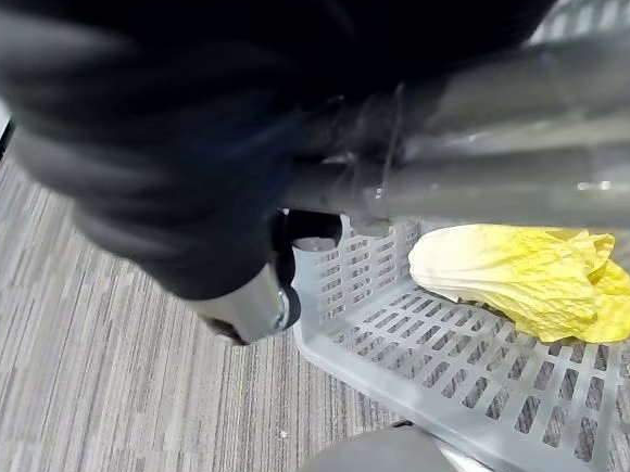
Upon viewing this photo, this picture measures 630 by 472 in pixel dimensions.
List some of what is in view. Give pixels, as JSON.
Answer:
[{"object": "yellow-white cabbage", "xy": [521, 276]}]

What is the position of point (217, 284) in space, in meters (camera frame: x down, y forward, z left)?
(0.011, 0.074, 0.022)

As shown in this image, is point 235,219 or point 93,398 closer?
point 235,219

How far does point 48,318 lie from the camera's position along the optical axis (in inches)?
42.45

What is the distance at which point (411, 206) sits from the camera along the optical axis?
63 millimetres

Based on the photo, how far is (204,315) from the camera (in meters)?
0.08

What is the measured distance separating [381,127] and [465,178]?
19 mm

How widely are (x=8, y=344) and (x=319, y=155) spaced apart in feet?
4.80

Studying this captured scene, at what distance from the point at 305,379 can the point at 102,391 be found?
0.61 metres

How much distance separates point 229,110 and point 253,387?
785 millimetres

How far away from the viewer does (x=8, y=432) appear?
89.5 cm

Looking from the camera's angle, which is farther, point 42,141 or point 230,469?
point 230,469

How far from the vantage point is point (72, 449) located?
32.59 inches

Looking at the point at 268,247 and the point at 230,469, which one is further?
the point at 230,469

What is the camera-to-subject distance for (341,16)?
55 millimetres

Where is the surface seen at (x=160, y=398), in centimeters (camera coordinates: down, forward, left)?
(41.5, 81.6, 39.4)

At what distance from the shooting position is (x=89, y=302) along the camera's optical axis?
1.07 meters

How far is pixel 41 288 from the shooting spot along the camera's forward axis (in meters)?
1.16
